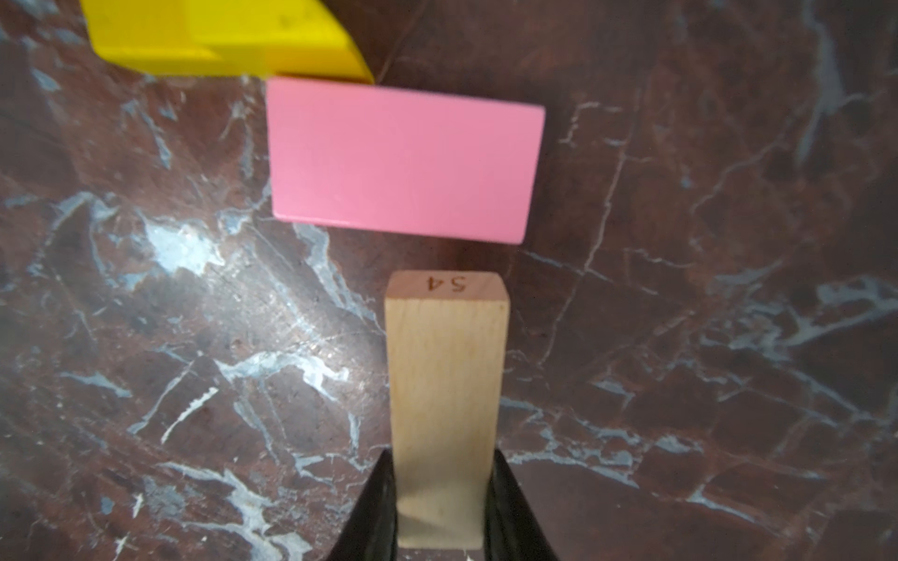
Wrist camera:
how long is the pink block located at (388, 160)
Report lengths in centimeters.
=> around 6.0 cm
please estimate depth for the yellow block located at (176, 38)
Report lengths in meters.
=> around 0.064 m
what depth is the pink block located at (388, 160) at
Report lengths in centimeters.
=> around 7.1 cm
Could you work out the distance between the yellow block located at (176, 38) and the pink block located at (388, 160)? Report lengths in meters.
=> around 0.048 m
